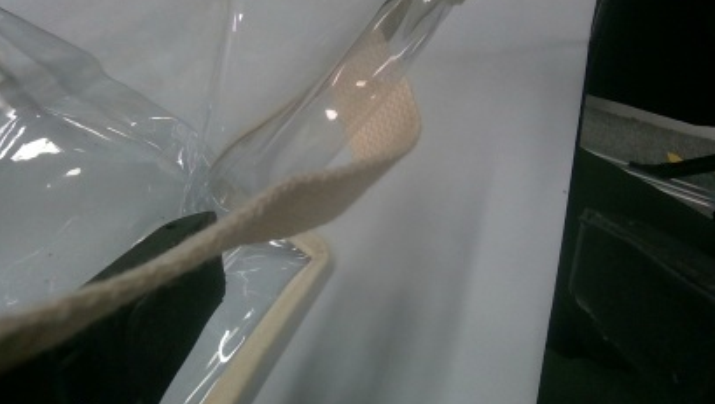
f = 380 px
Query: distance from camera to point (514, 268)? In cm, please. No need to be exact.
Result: 19 cm
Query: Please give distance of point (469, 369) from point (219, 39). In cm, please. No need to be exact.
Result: 30 cm
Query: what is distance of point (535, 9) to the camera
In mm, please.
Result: 402 mm
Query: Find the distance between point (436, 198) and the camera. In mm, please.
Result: 219 mm
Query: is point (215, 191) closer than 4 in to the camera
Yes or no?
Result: No
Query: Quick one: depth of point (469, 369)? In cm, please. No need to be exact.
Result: 16 cm
